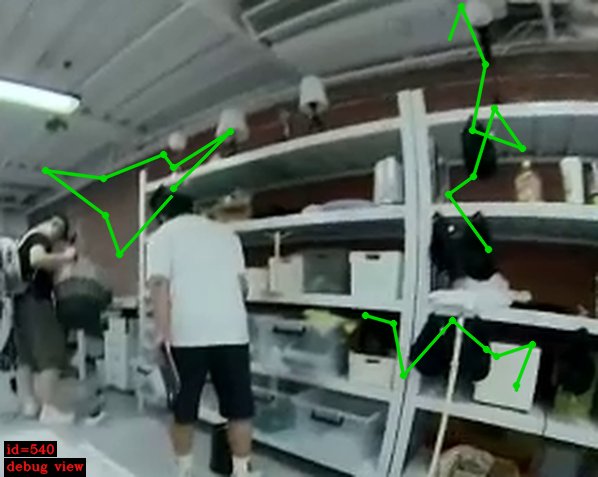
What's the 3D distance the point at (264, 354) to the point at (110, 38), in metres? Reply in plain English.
~2.47 m

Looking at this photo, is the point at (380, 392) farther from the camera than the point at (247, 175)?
No.

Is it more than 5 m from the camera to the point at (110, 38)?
No.

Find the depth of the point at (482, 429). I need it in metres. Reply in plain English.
About 1.72 m from the camera.

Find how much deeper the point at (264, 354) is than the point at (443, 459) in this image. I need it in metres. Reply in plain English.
By about 0.37 m.

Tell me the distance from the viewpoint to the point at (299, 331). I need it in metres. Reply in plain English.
Its depth is about 1.80 m.

